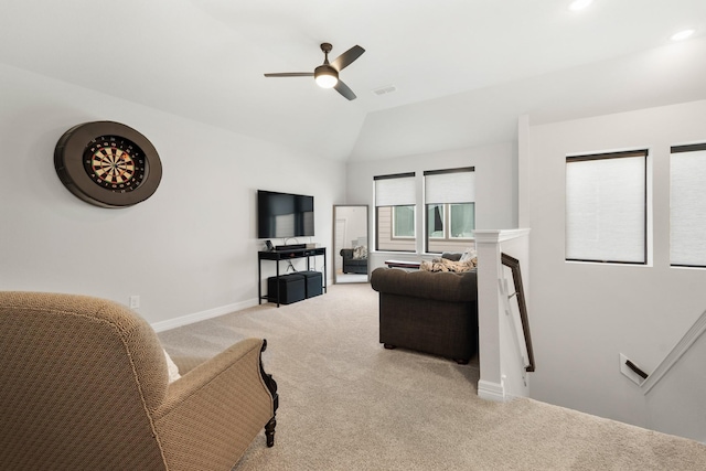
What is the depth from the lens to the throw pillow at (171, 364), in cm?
125.3
